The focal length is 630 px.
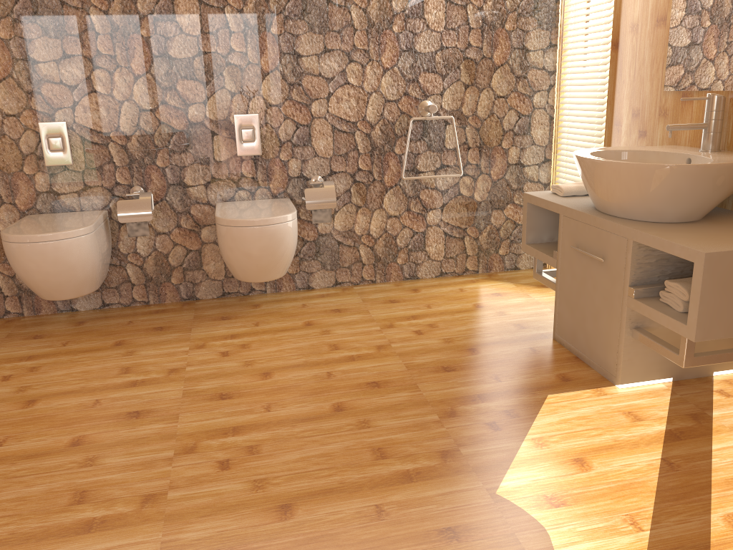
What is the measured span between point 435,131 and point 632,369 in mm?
1645

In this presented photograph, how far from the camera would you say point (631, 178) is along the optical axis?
208 cm

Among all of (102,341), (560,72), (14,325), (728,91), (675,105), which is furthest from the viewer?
(560,72)

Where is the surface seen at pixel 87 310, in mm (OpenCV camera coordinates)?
(-1402, 178, 3191)

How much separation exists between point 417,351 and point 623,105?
57.6 inches

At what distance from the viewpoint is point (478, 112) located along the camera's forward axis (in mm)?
3336

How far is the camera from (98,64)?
2903 mm

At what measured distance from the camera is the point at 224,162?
3.14 metres

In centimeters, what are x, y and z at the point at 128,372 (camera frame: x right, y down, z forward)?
(-93, 38, 248)

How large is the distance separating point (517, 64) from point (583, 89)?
37cm

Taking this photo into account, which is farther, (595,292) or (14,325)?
(14,325)

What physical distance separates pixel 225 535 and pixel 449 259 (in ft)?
7.40

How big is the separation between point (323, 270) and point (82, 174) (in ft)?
4.14

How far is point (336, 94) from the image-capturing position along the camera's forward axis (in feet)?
10.4

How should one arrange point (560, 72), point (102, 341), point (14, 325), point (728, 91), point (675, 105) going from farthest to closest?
point (560, 72)
point (14, 325)
point (102, 341)
point (675, 105)
point (728, 91)

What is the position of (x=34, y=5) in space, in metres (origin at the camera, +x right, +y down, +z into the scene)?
(-1.46, -1.18, 2.79)

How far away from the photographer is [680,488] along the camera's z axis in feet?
5.47

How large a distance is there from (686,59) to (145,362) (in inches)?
96.0

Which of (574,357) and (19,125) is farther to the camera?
(19,125)

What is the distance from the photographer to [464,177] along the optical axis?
134 inches

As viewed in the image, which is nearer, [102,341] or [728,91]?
[728,91]

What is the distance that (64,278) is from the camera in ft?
8.89

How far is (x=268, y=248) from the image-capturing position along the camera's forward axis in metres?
2.82
